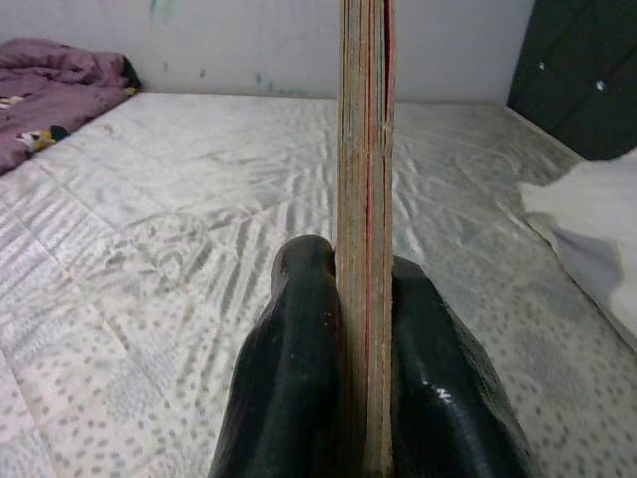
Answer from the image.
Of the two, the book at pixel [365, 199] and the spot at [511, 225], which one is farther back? The spot at [511, 225], by depth.
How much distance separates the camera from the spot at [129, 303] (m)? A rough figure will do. It's 0.52 m away.
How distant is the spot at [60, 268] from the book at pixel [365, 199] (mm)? approx 625 mm
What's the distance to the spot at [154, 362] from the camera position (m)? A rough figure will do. Depth: 0.44 m.
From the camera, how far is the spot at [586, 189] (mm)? It's 616 mm away.
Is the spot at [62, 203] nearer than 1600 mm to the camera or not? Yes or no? yes
